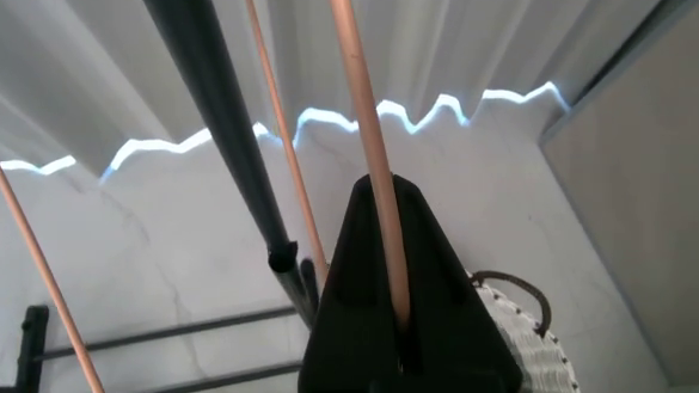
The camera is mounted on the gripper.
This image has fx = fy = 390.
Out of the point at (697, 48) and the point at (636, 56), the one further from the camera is the point at (636, 56).
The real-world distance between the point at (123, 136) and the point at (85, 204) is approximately 0.233m.
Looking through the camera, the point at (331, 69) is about 1.063m away.
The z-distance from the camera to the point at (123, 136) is 1.165m.
